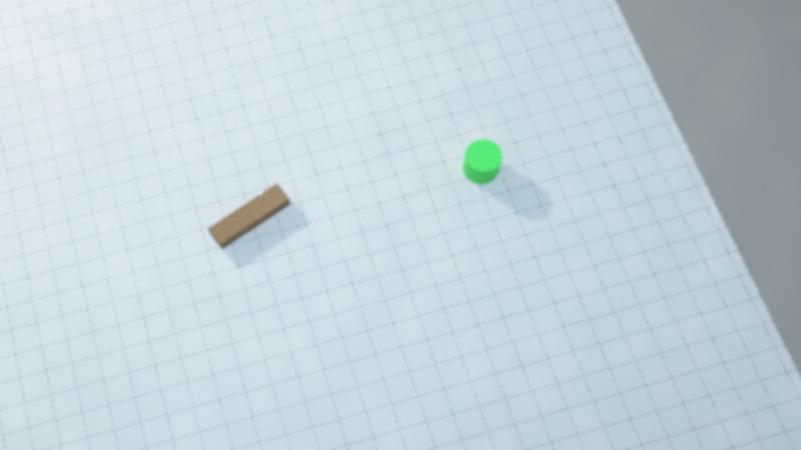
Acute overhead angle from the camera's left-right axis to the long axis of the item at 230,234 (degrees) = 38
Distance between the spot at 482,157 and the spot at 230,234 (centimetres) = 23.3
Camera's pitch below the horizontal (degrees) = 63
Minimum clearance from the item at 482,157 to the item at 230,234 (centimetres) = 15.9
